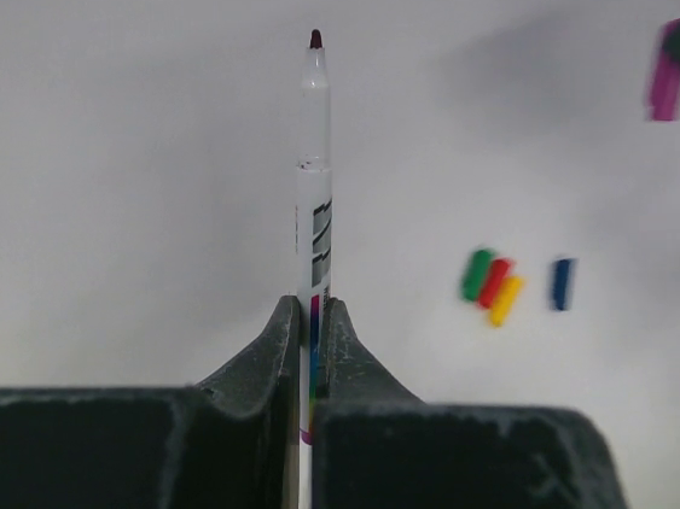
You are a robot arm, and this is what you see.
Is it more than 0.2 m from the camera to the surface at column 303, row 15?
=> Yes.
